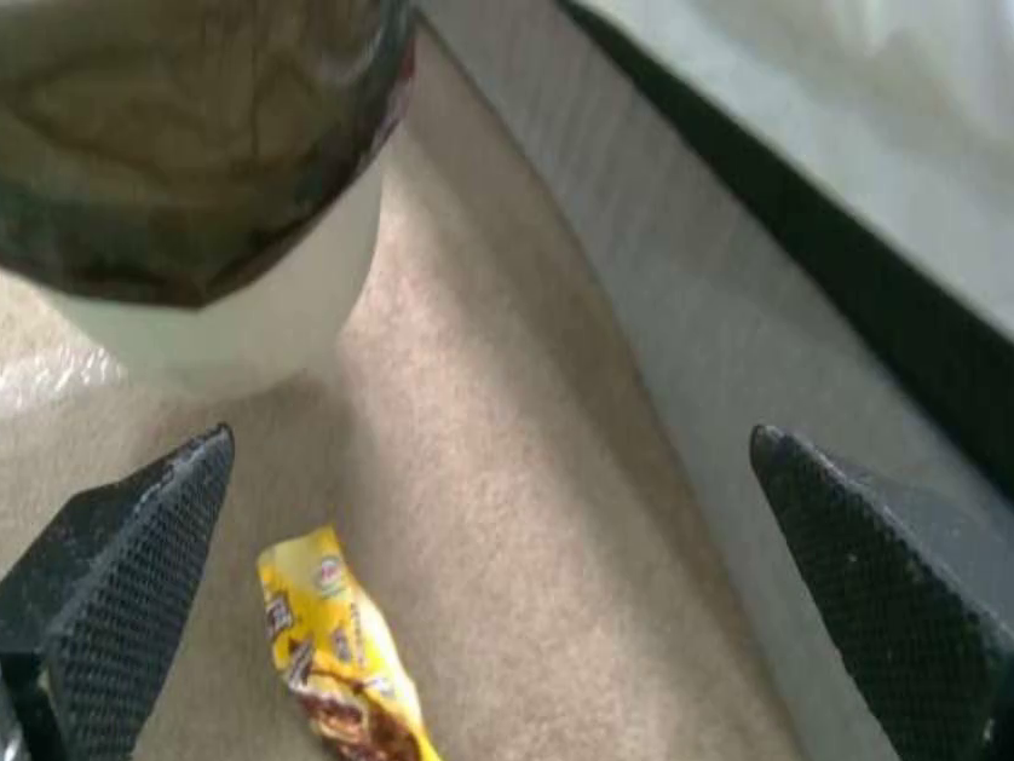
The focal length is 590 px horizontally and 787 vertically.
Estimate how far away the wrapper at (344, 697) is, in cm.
39.0
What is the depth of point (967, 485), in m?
0.262
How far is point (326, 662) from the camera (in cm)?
39.3
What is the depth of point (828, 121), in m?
0.238
